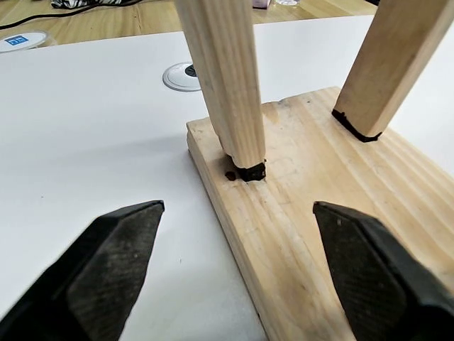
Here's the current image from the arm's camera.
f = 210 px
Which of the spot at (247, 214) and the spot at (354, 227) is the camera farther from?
spot at (247, 214)
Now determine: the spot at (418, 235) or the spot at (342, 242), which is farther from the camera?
spot at (418, 235)
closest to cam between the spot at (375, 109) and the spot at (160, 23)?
spot at (375, 109)
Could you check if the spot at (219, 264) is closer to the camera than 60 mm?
no
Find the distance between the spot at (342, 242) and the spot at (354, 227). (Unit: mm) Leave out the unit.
10
